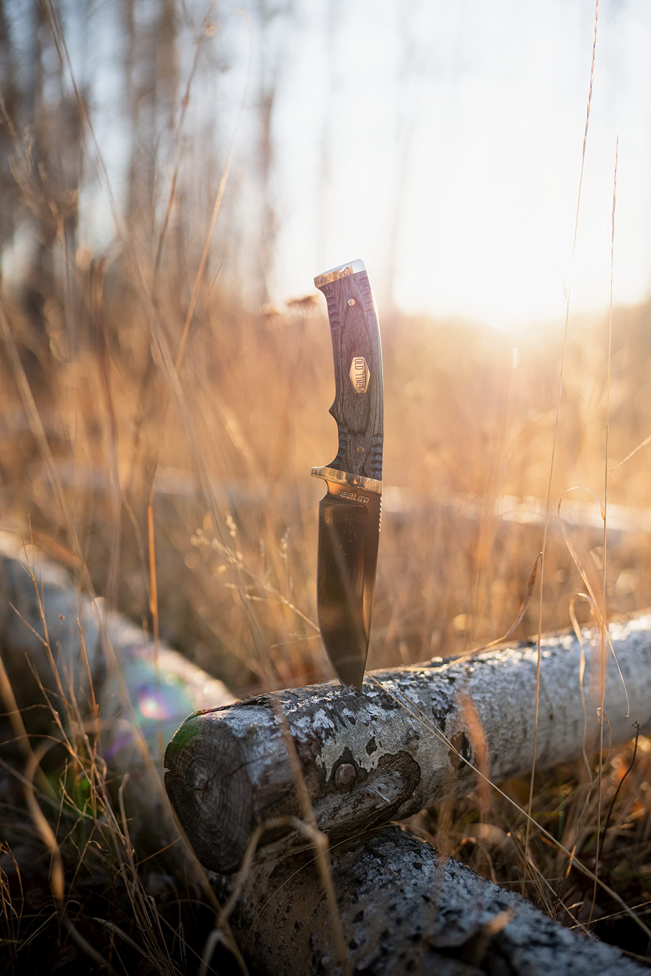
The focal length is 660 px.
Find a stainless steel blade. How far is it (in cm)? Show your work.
Location: (347, 569)
Edge pixels: (345, 684), (347, 473)
Apparent size = sqrt((347 - 345)^2 + (684 - 473)^2) = 211 px
Real size: about 12.1 cm
Distance = focal length * real size / apparent size = 660 * 12.1 / 211 = 37.8 cm
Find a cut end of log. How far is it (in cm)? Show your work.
Location: (212, 793)
Edge pixels: (192, 716), (227, 872)
Apparent size = sqrt((227 - 192)^2 + (872 - 716)^2) = 160 px
Real size: about 7.5 cm
Distance = focal length * real size / apparent size = 660 * 7.5 / 160 = 30.9 cm
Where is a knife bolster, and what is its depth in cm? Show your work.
Location: (347, 479)
Edge pixels: (311, 471), (380, 487)
Apparent size = sqrt((380 - 311)^2 + (487 - 471)^2) = 71 px
Real size: about 4.0 cm
Distance = focal length * real size / apparent size = 660 * 4.0 / 71 = 37.2 cm
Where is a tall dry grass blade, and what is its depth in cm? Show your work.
Location: (605, 511)
Edge pixels: (587, 920), (617, 142)
Apparent size = sqrt((617 - 587)^2 + (920 - 142)^2) = 779 px
Real size: about 43.6 cm
Distance = focal length * real size / apparent size = 660 * 43.6 / 779 = 36.9 cm
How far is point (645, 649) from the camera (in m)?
0.485
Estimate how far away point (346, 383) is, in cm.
36.5
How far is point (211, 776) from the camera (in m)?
0.309
